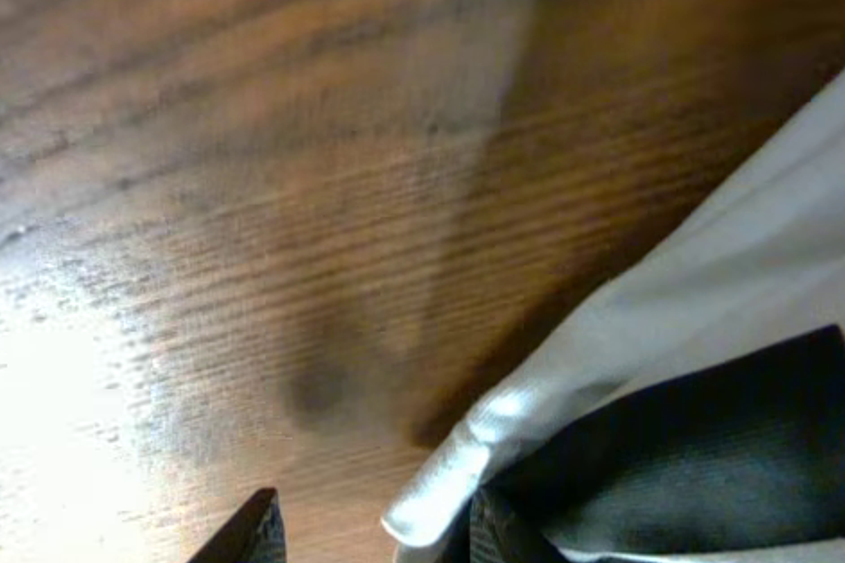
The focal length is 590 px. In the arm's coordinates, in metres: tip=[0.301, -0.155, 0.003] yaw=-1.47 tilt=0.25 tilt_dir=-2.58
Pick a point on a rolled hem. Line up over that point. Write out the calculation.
Rolled hem: pixel (433, 493)
Going straight down, the gripper lands at: (369, 446)
Offset right in the image ~ 0.009 m
Offset up in the image ~ 0.003 m
Image right, in the arm's axes = (cos(yaw), sin(yaw)) = (cos(-1.47), sin(-1.47)) = (0.101, -0.995)
Image up, in the arm's axes = (-sin(yaw), cos(yaw)) = (0.995, 0.101)
Move = offset right * image right + offset up * image up = 0.009 * (0.101, -0.995) + 0.003 * (0.995, 0.101) = (0.004, -0.009) m
New position = tip + move = (0.301, -0.155) + (0.004, -0.009) = (0.305, -0.164) m
Length of the move = sqrt(0.004**2 + (-0.009)**2) = 0.010 m
Lined up to begin with (within 0.02 m)? 0.010 < 0.02, so yes
